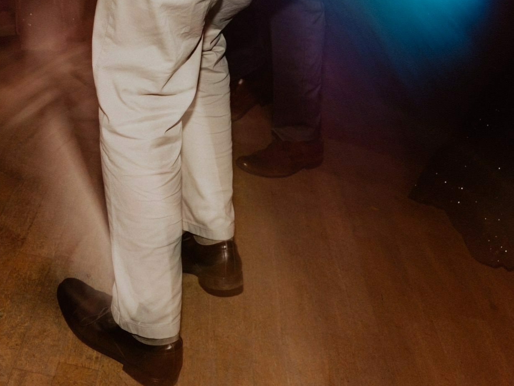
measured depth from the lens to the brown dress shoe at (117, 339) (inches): 42.6
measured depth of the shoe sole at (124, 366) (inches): 42.9
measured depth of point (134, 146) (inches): 36.1
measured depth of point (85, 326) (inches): 43.9
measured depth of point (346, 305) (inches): 53.1
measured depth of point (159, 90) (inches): 35.1
